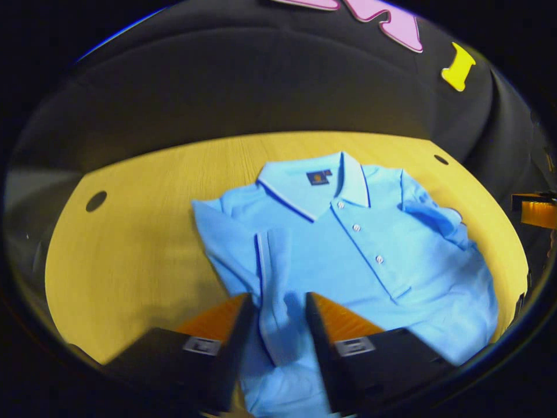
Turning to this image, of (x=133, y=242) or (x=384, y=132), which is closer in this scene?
(x=133, y=242)

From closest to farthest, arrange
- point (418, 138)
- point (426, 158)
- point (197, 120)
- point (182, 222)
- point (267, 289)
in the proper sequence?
point (267, 289) → point (182, 222) → point (197, 120) → point (426, 158) → point (418, 138)

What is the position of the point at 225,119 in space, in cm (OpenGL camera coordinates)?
(-9.2, 17.6, -27.7)

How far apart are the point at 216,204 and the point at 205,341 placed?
6.70 inches

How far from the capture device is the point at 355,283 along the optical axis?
146 millimetres

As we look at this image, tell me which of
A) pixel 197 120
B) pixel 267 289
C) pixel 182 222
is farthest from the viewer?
pixel 197 120

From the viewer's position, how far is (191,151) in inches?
11.82

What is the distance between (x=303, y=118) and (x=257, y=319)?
0.36 meters

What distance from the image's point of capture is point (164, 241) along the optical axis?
17.5cm

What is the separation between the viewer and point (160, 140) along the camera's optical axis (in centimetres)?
26.9

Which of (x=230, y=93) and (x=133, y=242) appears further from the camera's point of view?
(x=230, y=93)

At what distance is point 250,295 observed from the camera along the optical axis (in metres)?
0.13

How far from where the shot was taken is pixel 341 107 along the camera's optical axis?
0.971ft

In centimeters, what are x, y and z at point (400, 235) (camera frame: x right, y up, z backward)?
(14.6, -3.6, -18.5)

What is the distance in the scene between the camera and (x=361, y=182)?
24.7 centimetres

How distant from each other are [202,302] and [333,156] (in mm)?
287

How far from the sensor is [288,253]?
0.16m

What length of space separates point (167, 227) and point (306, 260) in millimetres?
160

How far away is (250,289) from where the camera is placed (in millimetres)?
140

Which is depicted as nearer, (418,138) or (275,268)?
(275,268)

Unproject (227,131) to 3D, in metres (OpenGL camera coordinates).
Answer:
(-0.094, 0.163, -0.307)

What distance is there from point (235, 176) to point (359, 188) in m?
0.17

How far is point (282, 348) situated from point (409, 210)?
242mm
